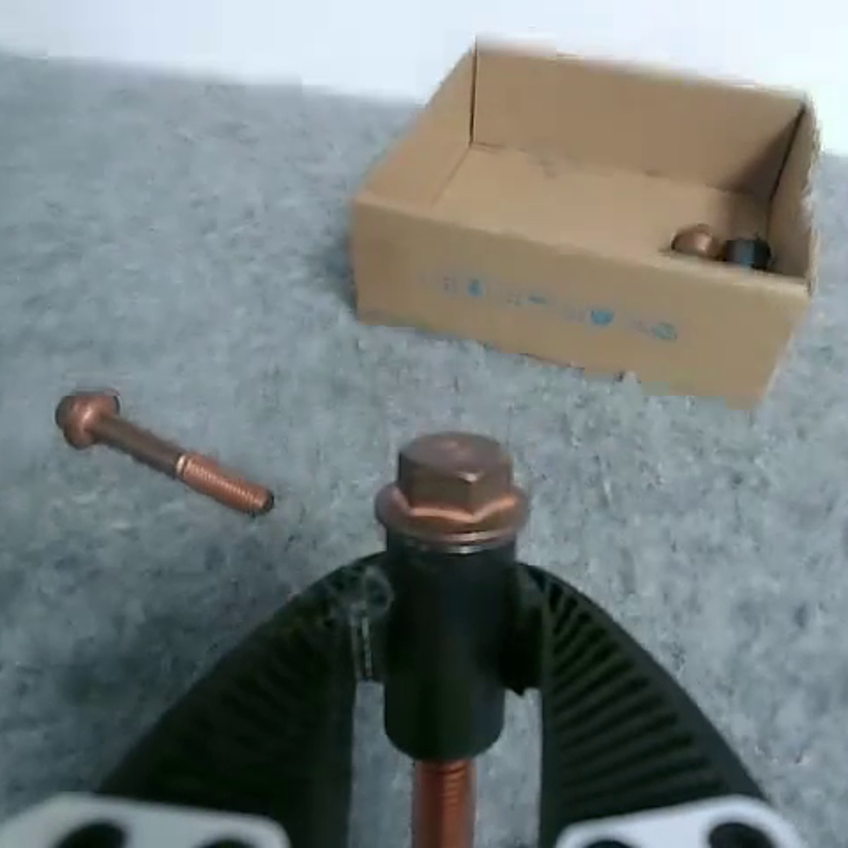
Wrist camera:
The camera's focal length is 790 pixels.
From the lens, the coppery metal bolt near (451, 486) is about 4in away.
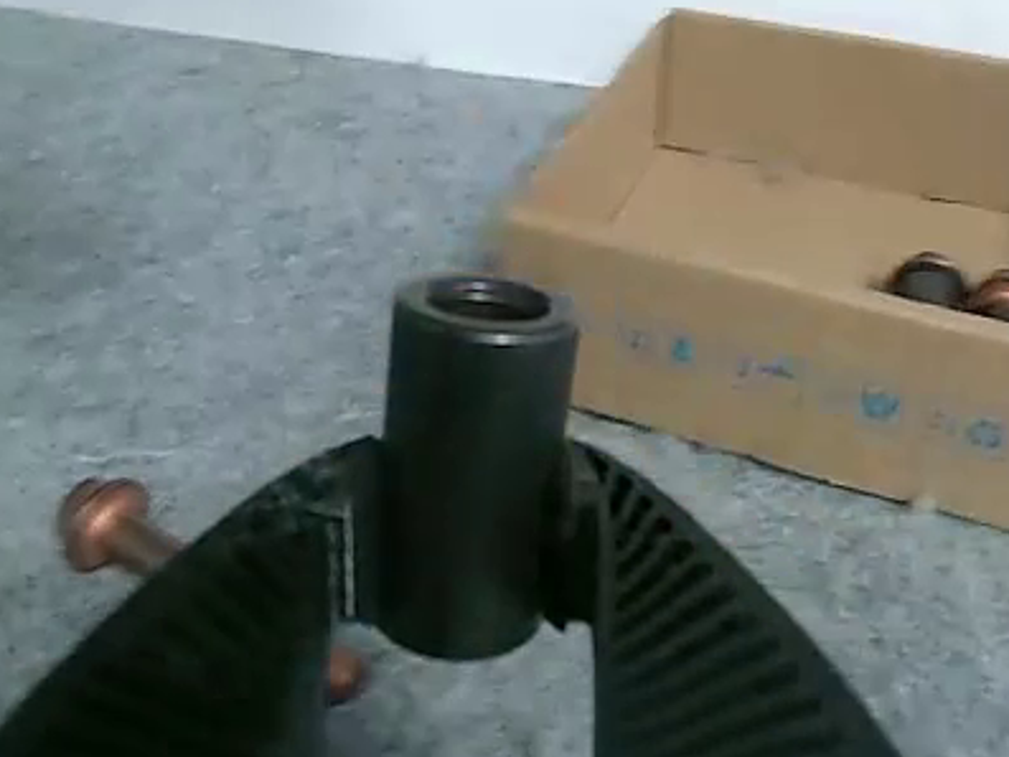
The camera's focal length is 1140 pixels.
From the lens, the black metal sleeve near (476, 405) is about 4in away.
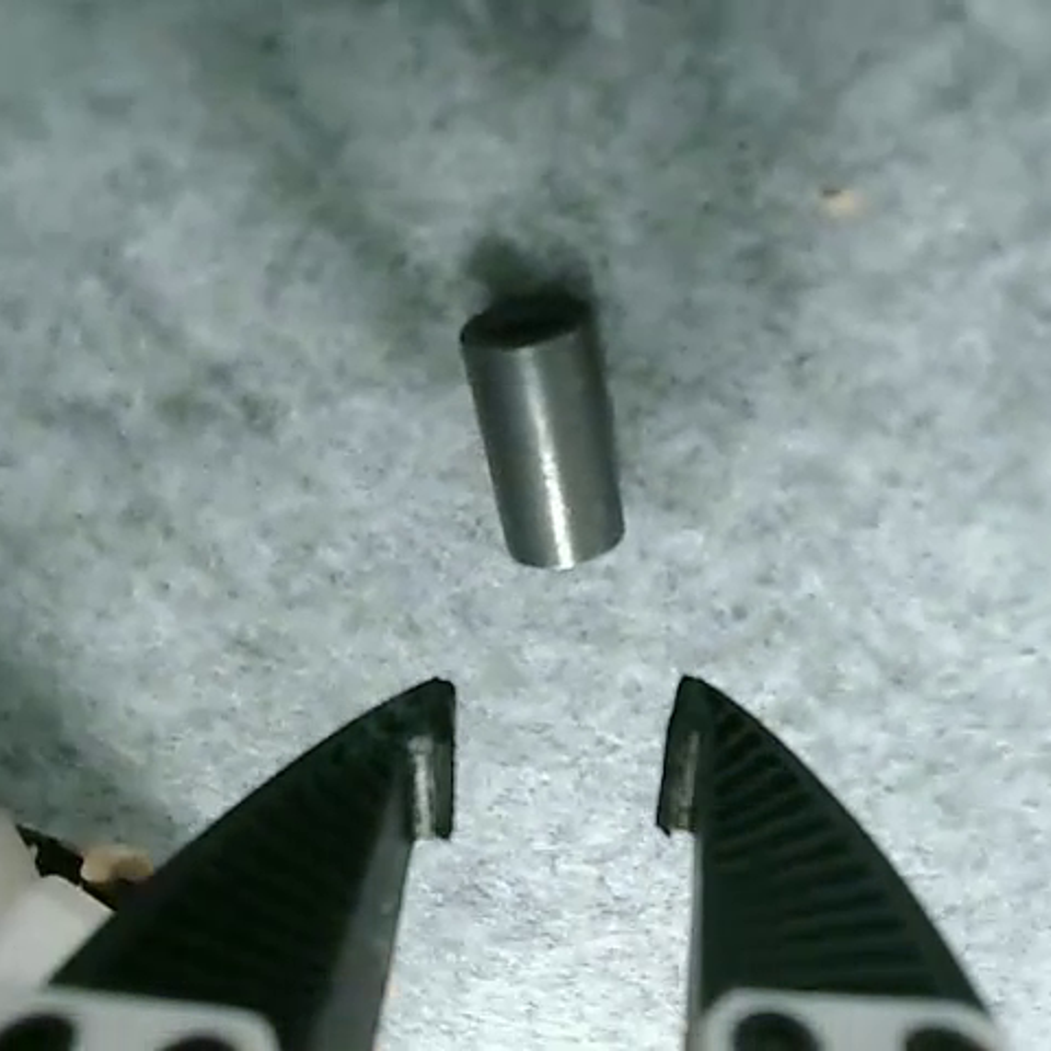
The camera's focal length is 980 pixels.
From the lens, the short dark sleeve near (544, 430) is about 5in away.
